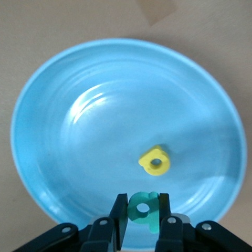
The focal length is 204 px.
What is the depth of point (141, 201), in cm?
14.3
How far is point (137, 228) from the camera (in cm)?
21.3
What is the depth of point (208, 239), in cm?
10.0
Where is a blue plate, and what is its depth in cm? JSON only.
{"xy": [49, 131], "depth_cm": 18.2}
